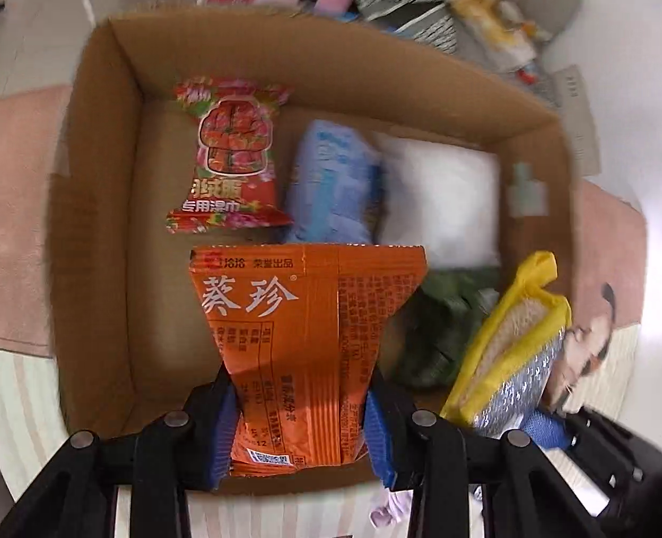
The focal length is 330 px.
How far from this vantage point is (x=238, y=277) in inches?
3.74

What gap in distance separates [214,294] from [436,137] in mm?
245

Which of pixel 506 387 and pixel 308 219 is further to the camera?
pixel 308 219

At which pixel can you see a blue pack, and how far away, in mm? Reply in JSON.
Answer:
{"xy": [337, 180], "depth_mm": 219}

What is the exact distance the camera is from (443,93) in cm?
18.5

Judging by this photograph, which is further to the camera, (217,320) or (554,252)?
(554,252)

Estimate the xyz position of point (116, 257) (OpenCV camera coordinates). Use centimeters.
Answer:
(-14.5, -0.8, 18.7)

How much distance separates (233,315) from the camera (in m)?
0.095

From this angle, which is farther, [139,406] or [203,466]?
[139,406]

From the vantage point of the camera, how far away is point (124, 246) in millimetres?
201

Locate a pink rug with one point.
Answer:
(9, 207)

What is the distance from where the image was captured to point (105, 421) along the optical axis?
0.496 ft

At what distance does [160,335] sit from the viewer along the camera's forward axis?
22.2cm

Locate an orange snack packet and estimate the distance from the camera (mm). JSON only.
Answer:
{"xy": [305, 324], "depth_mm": 98}

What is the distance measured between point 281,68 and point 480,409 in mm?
208

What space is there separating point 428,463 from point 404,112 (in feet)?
0.741

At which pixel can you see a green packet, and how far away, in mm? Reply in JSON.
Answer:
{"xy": [448, 329], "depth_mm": 237}

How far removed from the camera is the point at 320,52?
0.149 m

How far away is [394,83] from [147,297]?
0.230 meters

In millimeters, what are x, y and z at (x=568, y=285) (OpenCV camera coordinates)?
(195, 12, 214)

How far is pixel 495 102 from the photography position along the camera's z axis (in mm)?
190

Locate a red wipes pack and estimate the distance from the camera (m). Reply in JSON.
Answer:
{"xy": [232, 154], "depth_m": 0.197}

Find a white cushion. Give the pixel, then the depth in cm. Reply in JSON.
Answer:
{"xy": [444, 197], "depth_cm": 22.5}
